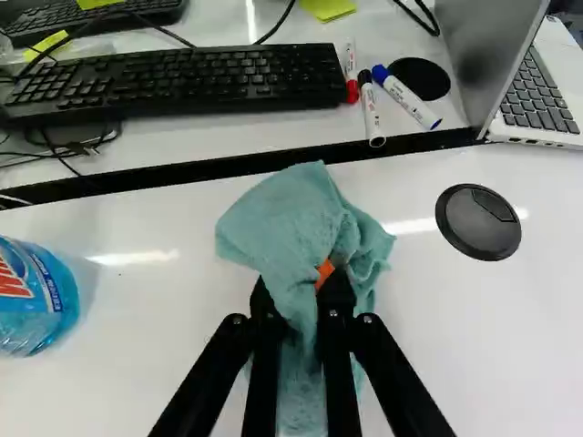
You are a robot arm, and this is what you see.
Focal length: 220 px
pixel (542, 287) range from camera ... 20.5 centimeters.
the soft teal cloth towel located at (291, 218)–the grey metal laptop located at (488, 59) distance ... 27.7 centimeters.
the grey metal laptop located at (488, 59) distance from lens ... 21.7 centimeters.
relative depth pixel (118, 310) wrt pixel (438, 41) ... -13.4 centimeters.
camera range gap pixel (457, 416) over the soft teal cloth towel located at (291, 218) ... 4.6 centimeters.
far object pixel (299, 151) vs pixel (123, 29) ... Pixel (123, 29).
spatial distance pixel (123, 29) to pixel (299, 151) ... 39.6 centimeters.
